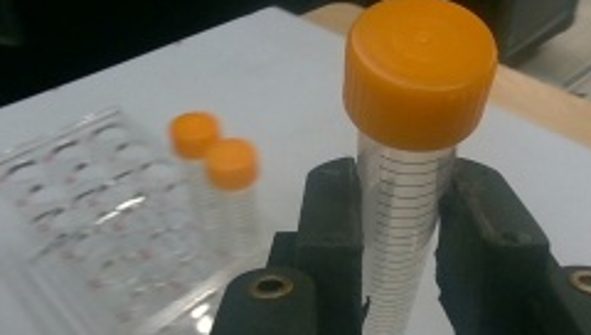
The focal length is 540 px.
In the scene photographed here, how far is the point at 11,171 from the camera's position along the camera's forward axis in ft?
0.98

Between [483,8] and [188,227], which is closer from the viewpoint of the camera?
[188,227]

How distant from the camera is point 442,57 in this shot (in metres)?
0.06

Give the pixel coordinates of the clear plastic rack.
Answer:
[104,220]

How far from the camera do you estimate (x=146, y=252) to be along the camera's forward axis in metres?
0.25

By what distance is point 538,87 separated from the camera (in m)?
0.51

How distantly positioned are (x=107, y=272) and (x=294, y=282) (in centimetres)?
19.2

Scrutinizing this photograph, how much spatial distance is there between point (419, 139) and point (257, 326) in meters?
0.03

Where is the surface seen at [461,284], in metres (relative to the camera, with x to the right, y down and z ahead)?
(0.026, 0.018, 0.080)

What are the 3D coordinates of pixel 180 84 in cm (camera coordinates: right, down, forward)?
(-9.9, -7.2, 49.7)

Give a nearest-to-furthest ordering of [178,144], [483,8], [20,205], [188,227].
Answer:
[178,144]
[188,227]
[20,205]
[483,8]

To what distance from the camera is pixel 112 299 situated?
228mm

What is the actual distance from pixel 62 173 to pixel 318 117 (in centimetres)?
21.3

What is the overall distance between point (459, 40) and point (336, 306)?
3.8 centimetres

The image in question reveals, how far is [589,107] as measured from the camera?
475mm

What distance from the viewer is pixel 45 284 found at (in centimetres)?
32.7

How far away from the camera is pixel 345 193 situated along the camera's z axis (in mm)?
83

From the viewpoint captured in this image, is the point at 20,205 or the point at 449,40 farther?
the point at 20,205
